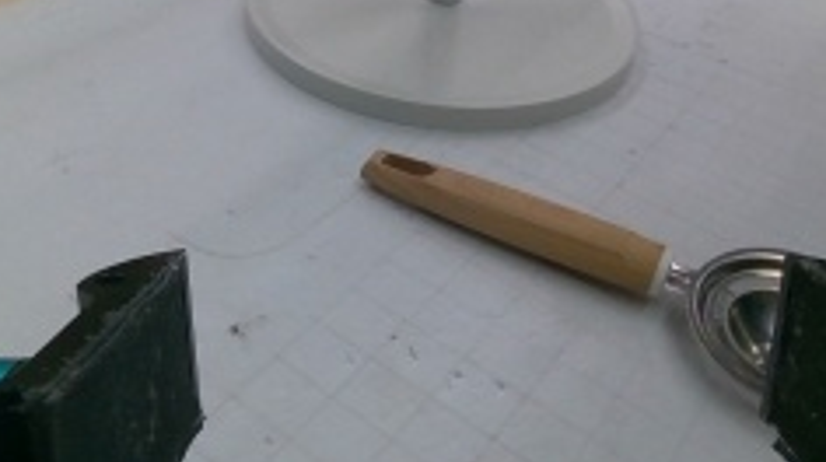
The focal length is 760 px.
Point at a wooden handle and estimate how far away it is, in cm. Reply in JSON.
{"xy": [544, 229], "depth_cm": 27.5}
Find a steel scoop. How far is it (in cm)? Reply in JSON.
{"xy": [729, 288], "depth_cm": 26.7}
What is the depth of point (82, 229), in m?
0.281
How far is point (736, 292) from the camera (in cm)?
26.7
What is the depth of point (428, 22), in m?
0.385
